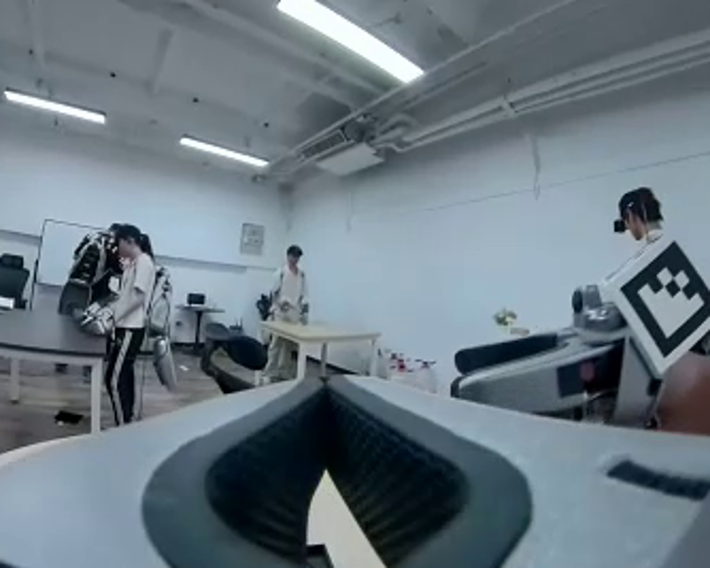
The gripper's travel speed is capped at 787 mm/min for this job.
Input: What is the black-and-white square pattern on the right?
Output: A fiducial marker
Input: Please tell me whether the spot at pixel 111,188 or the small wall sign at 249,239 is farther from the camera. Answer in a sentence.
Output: Between the spot at pixel 111,188 and the small wall sign at 249,239, the one lying at greater depth is the small wall sign at 249,239.
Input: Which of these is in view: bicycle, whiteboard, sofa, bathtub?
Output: Whiteboard
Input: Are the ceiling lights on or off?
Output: Switched on
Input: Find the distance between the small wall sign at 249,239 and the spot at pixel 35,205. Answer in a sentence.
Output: The estimated distance from the spot at pixel 35,205 to the small wall sign at 249,239 is 3.56 meters.
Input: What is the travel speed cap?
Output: The travel speed is capped at 787 mm/min.
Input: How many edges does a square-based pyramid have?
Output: Eight edges
